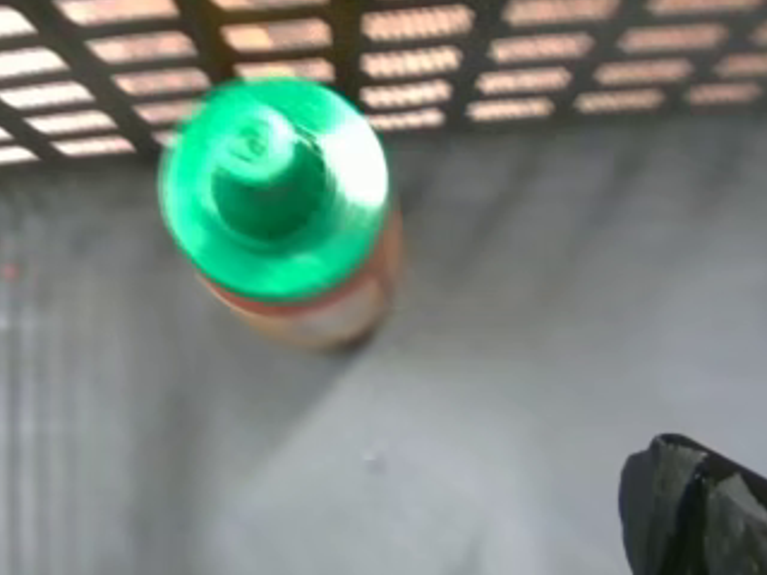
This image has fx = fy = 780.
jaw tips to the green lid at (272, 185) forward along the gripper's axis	7.2 centimetres
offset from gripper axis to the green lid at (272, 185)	right by 0.1 centimetres; up by 0.6 centimetres
